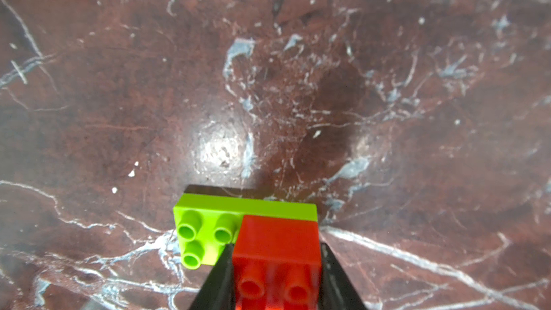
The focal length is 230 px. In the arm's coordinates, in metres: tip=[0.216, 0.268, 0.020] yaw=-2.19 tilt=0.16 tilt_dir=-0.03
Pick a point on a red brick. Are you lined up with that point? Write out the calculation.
Red brick: at (279, 237)
Going straight down, the gripper lands at: (276, 253)
Offset right in the picture ≈ 0.001 m
Offset up in the picture ≈ 0.012 m
Picture right, in the arm's axes = (cos(yaw), sin(yaw)) = (cos(-2.19), sin(-2.19)) = (-0.580, -0.814)
Picture up, in the arm's axes = (-sin(yaw), cos(yaw)) = (0.814, -0.580)
Move = offset right * picture right + offset up * picture up = 0.001 * (-0.580, -0.814) + 0.012 * (0.814, -0.580) = (0.009, -0.008) m
Target = tip + move = (0.216, 0.268) + (0.009, -0.008) = (0.225, 0.260) m
Length of the move = sqrt(0.009^2 + (-0.008)^2) = 0.012 m
Lined up (within 0.02 m)? 0.012 < 0.02, so yes
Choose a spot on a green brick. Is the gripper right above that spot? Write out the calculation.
Green brick: at (201, 222)
Going straight down, the gripper lands at: (276, 253)
Offset right in the picture ≈ -0.035 m
Offset up in the picture ≈ 0.007 m
Picture right, in the arm's axes = (cos(yaw), sin(yaw)) = (cos(-2.19), sin(-2.19)) = (-0.580, -0.814)
Picture up, in the arm's axes = (-sin(yaw), cos(yaw)) = (0.814, -0.580)
Move = offset right * picture right + offset up * picture up = -0.035 * (-0.580, -0.814) + 0.007 * (0.814, -0.580) = (0.026, 0.024) m
Target = tip + move = (0.216, 0.268) + (0.026, 0.024) = (0.242, 0.292) m
Length of the move = sqrt(0.026^2 + 0.024^2) = 0.035 m
Lined up (within 0.02 m)? 0.035 >= 0.02, so no
